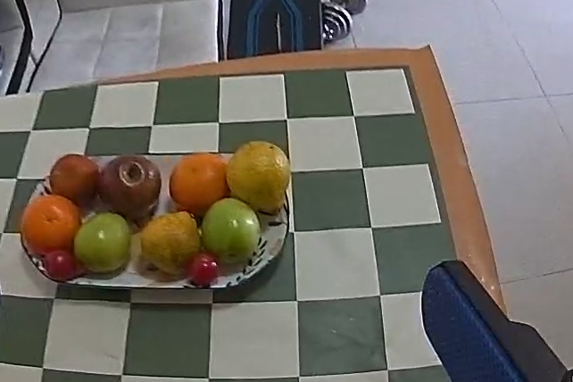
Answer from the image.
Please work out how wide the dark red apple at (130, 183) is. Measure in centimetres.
About 6.3 centimetres.
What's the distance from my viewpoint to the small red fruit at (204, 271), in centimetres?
About 47.5 centimetres.
